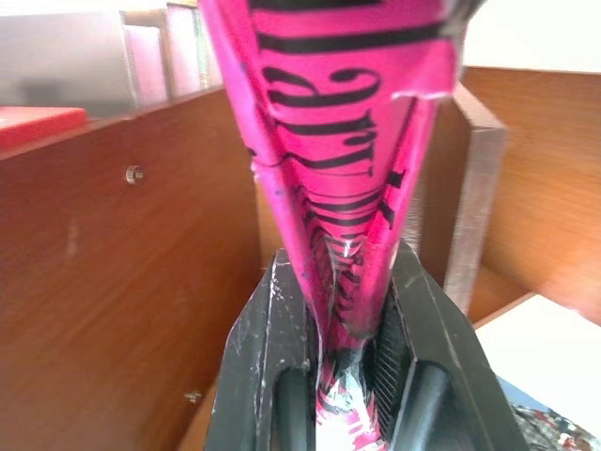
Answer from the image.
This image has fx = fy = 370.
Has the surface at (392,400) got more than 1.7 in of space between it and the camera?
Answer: Yep.
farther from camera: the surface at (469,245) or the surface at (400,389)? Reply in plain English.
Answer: That would be the surface at (469,245).
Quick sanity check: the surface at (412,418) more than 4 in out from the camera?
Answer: Nope.
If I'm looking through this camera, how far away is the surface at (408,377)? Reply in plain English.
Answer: Somewhere near 2.4 in.
